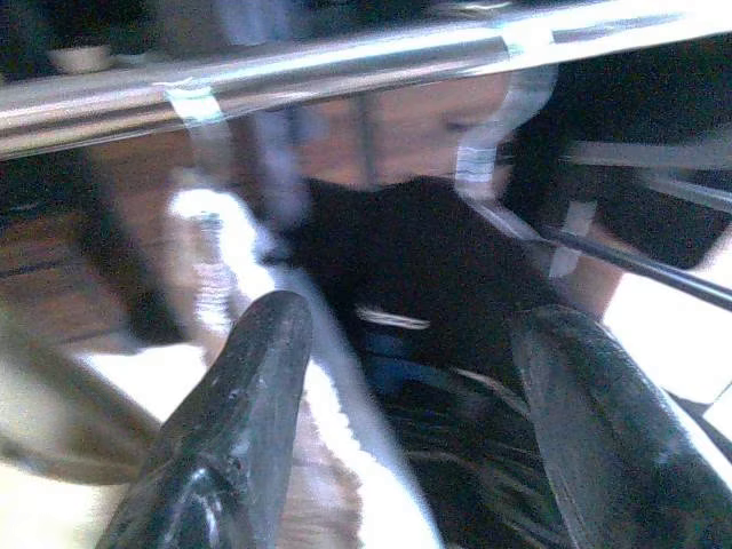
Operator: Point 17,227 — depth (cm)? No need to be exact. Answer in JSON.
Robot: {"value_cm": 84}
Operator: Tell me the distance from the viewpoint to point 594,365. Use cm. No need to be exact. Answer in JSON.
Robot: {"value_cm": 7}
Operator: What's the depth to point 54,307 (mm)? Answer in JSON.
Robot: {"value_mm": 852}
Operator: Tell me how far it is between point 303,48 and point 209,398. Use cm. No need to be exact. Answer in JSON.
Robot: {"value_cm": 11}
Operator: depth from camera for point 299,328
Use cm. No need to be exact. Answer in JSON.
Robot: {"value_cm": 9}
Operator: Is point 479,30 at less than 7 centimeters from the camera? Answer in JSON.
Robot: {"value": false}
